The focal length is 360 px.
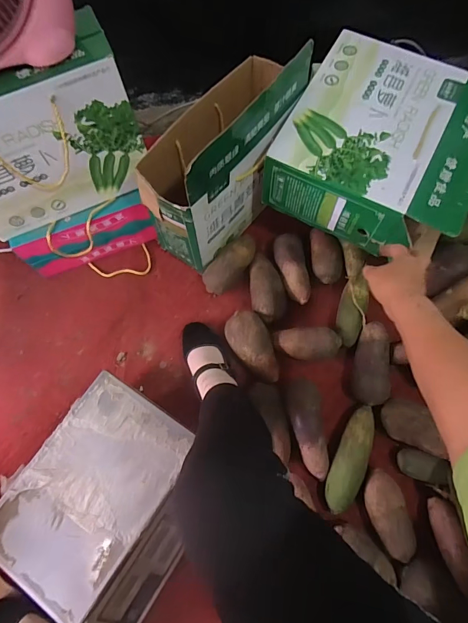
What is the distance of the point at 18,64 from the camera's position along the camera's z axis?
542 millimetres

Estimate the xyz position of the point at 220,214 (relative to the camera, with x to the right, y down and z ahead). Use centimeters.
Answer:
(-2.8, -19.3, 72.1)

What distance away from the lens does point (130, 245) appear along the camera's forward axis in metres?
0.890

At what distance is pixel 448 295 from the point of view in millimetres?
733

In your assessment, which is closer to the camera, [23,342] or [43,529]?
[43,529]

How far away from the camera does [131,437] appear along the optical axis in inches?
25.25

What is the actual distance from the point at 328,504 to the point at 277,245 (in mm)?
532

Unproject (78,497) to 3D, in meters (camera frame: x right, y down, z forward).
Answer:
(-0.263, 0.314, 0.611)

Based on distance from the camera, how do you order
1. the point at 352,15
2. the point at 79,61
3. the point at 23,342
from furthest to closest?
the point at 352,15, the point at 23,342, the point at 79,61

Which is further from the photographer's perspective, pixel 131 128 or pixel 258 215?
pixel 258 215

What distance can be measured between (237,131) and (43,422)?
680 mm

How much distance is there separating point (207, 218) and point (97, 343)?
380 millimetres

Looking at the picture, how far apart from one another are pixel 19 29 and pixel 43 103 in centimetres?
9.3

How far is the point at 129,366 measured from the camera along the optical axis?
800 millimetres

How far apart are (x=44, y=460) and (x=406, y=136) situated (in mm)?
861

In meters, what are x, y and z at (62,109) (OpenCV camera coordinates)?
(-0.276, -0.325, 0.584)

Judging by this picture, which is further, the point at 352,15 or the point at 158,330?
the point at 352,15

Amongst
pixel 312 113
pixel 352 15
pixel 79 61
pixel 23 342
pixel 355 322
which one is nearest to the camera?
pixel 79 61

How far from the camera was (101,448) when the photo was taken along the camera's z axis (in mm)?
637

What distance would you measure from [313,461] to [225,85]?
75.8cm

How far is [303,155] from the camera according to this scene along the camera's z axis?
2.104 ft

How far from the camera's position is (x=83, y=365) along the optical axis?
79.7 cm

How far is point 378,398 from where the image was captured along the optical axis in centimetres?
70.5
